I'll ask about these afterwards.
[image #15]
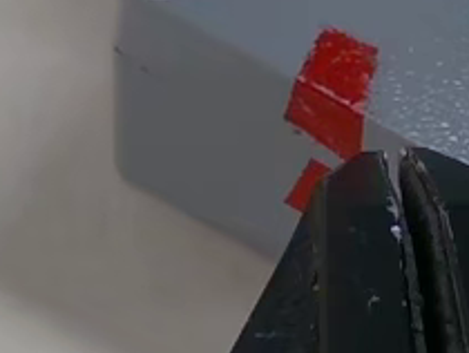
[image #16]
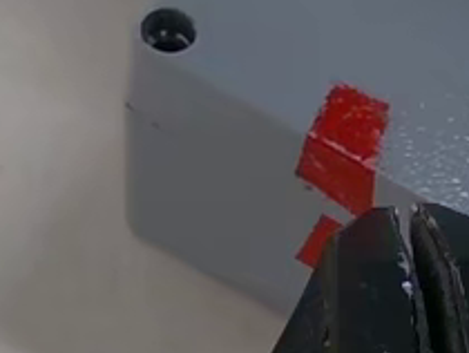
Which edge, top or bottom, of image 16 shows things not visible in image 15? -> top
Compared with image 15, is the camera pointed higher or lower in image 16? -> higher
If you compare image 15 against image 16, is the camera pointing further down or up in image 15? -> down
